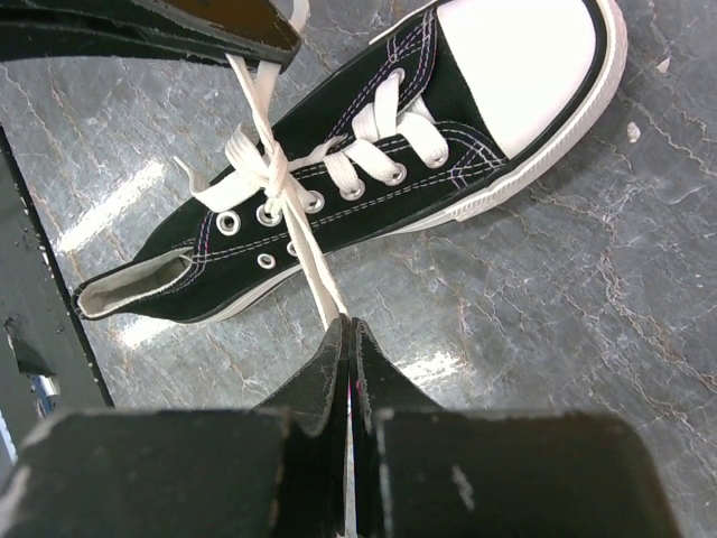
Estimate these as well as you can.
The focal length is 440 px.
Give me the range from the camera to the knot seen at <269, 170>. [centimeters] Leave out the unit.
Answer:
15.2
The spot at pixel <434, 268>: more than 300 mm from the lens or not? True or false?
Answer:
false
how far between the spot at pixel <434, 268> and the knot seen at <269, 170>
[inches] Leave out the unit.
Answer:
3.9
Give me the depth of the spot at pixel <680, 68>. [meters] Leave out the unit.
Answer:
0.172
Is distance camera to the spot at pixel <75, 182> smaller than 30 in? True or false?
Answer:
true
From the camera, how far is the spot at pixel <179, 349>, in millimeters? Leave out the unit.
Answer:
282
